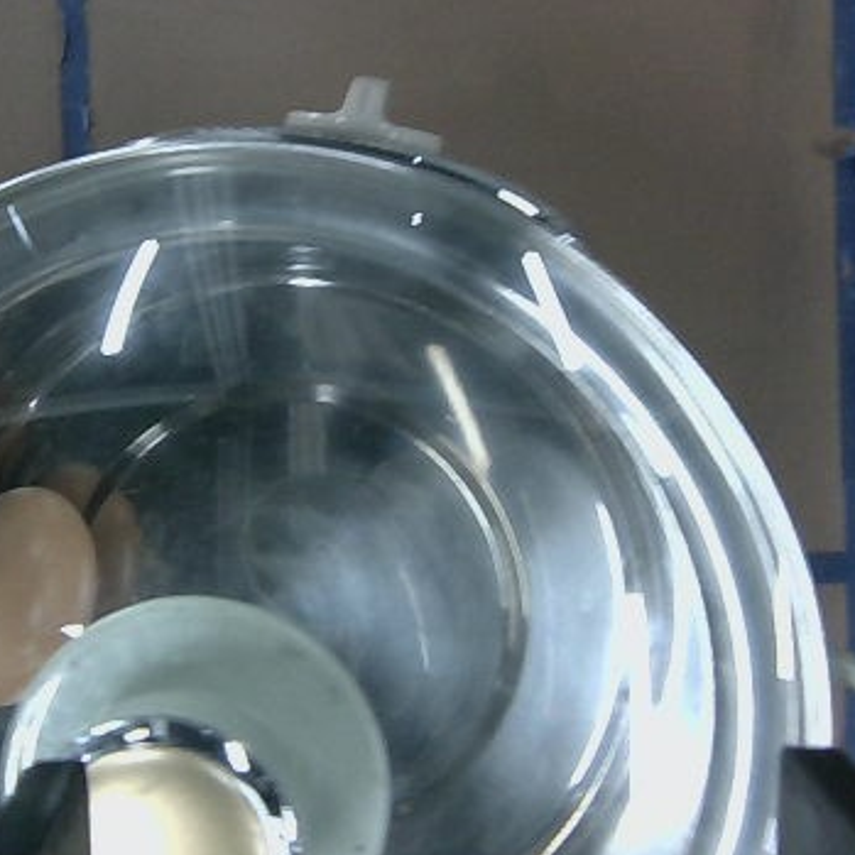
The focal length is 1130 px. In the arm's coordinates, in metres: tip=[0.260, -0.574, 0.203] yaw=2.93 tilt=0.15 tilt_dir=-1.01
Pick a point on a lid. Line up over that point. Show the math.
Lid: at (322, 380)
Spot straight below the gripper: (447, 585)
Error right in the picture ~ -0.034 m
Error up in the picture ~ 0.058 m
Picture right, in the arm's axes = (cos(yaw), sin(yaw)) = (cos(2.93), sin(2.93)) = (-0.978, 0.210)
Picture up, in the arm's axes = (-sin(yaw), cos(yaw)) = (-0.210, -0.978)
Move = error right * picture right + error up * picture up = -0.034 * (-0.978, 0.210) + 0.058 * (-0.210, -0.978) = (0.021, -0.064) m
Target = tip + move = (0.260, -0.574) + (0.021, -0.064) = (0.281, -0.638) m
Length of the move = sqrt(0.021**2 + (-0.064)**2) = 0.067 m
Lined up already (within 0.02 m)? 0.067 >= 0.02, so no
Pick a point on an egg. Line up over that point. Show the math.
Egg: at (18, 576)
Spot straight below the gripper: (447, 585)
Error right in the picture ~ -0.112 m
Error up in the picture ~ 0.008 m
Picture right, in the arm's axes = (cos(yaw), sin(yaw)) = (cos(2.93), sin(2.93)) = (-0.978, 0.210)
Picture up, in the arm's axes = (-sin(yaw), cos(yaw)) = (-0.210, -0.978)
Move = error right * picture right + error up * picture up = -0.112 * (-0.978, 0.210) + 0.008 * (-0.210, -0.978) = (0.108, -0.031) m
Target = tip + move = (0.260, -0.574) + (0.108, -0.031) = (0.368, -0.605) m
Length of the move = sqrt(0.108**2 + (-0.031)**2) = 0.112 m
Lined up already (within 0.02 m)? 0.112 >= 0.02, so no
